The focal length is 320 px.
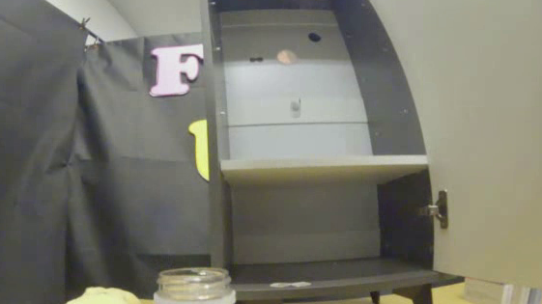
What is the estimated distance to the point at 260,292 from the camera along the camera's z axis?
0.42 metres

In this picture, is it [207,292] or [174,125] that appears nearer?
[207,292]

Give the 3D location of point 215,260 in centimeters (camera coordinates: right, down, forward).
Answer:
(-7.9, 18.5, 43.4)

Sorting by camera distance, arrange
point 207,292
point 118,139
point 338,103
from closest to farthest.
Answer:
point 207,292 < point 338,103 < point 118,139

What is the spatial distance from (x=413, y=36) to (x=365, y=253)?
0.57 metres

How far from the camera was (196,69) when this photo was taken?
4.548 feet

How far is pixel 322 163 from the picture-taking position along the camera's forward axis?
0.48 metres

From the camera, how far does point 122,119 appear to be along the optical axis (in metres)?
1.20

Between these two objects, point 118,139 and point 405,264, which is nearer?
point 405,264

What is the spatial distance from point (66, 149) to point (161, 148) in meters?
0.41

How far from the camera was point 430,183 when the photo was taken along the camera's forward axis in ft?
1.60

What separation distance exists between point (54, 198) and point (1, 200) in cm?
25.1

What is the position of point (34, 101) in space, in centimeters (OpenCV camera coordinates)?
(-90.7, -27.2, 95.2)

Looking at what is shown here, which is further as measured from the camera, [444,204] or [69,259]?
[69,259]

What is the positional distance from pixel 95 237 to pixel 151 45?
1.08 meters

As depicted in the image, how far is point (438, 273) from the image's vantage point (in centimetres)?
42.5

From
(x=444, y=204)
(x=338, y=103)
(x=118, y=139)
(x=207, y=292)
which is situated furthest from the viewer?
(x=118, y=139)

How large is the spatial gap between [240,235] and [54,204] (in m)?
0.77

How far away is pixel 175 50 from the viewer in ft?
4.68

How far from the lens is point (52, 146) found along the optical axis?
3.290 ft

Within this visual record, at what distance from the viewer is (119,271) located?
0.99 metres

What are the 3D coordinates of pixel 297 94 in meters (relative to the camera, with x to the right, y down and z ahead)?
(0.077, -0.181, 0.841)

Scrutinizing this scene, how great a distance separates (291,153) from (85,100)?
991 millimetres
